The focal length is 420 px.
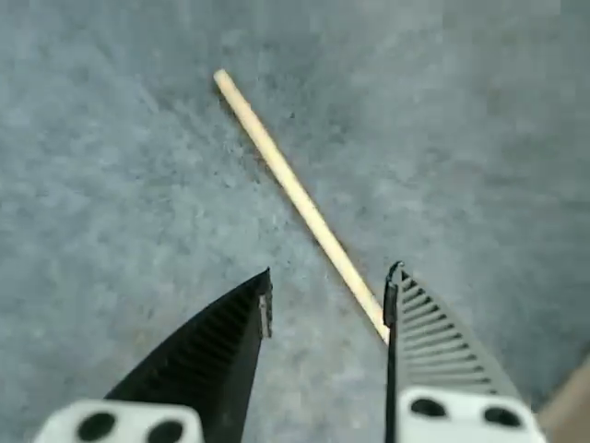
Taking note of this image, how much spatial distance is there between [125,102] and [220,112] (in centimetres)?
3.1

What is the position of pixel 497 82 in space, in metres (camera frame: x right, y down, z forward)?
(0.068, -0.047, 0.140)

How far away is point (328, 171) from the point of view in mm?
144

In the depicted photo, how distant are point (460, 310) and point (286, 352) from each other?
66 millimetres

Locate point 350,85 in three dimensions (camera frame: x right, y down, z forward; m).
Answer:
(0.019, -0.045, 0.139)

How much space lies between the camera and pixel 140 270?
5.83 inches

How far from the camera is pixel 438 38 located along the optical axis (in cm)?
13.7

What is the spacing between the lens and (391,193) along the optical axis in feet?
0.477

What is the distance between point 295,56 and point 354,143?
0.034 m

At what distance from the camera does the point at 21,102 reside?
0.138 m

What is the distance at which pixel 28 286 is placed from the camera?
5.83 inches

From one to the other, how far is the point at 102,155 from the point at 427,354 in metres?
0.118

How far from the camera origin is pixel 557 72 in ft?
0.460

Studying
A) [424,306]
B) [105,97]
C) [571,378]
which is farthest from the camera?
[571,378]

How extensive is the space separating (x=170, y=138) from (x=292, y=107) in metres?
0.043

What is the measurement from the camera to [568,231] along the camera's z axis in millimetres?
150

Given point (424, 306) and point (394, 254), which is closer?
point (424, 306)

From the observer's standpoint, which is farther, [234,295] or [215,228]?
[215,228]

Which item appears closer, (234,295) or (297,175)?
(234,295)

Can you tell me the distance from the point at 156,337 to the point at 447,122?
0.128 m

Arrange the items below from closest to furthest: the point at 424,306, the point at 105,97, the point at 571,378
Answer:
the point at 424,306
the point at 105,97
the point at 571,378

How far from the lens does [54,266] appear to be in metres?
0.147

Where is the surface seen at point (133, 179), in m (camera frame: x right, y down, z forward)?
(-0.055, -0.014, 0.142)
